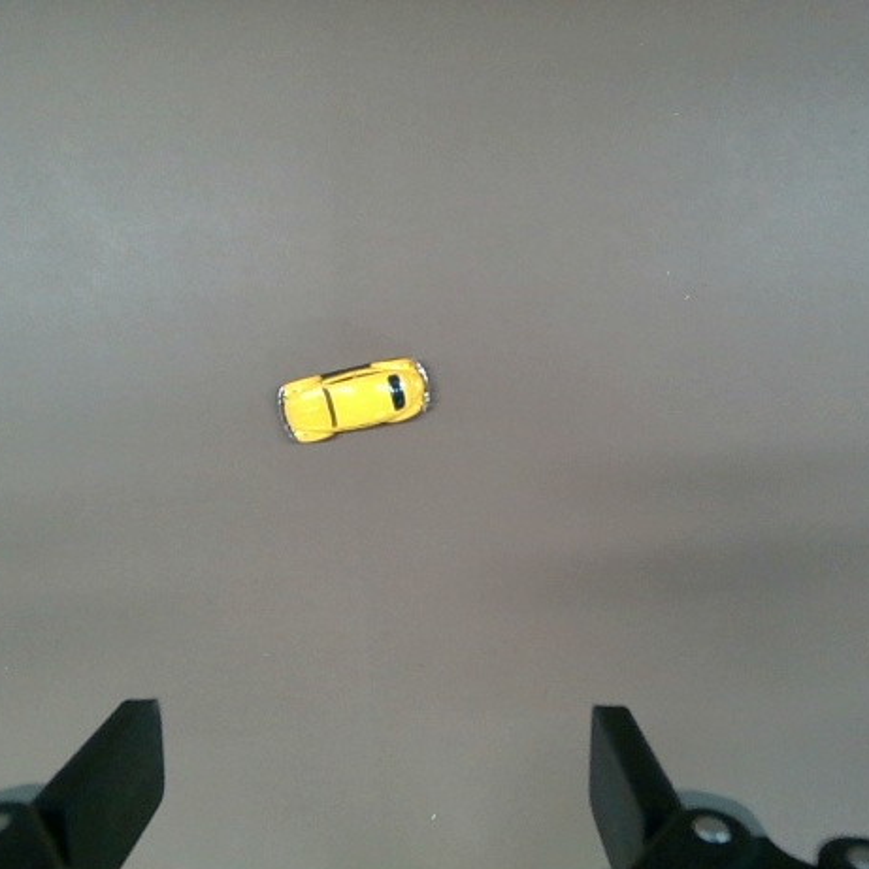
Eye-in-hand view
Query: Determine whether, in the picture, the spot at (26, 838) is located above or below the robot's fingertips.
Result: below
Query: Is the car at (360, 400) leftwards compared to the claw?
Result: yes
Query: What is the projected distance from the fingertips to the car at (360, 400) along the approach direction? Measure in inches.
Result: 14.7 in
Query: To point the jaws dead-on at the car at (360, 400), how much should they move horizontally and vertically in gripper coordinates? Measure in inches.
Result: left: 1.4 in and up: 2.2 in
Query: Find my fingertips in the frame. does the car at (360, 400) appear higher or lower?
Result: higher
